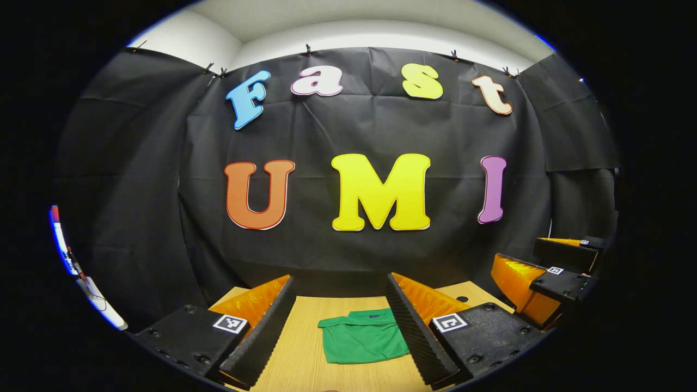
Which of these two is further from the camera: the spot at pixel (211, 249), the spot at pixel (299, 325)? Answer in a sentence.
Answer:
The spot at pixel (211, 249) is the more distant one.
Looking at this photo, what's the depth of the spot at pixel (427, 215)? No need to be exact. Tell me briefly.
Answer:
59 centimetres.
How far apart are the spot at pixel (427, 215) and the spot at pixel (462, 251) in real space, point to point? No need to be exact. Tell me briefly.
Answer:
Roughly 27 centimetres in a straight line.
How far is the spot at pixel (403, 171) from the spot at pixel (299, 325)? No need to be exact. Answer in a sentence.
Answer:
It comes to 71 centimetres.
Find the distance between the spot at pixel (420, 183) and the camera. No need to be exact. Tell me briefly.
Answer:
58 centimetres or so.
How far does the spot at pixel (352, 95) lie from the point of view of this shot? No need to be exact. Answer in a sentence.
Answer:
I'd estimate 56 centimetres.
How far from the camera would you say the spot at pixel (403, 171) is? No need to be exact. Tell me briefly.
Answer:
58 centimetres, roughly.
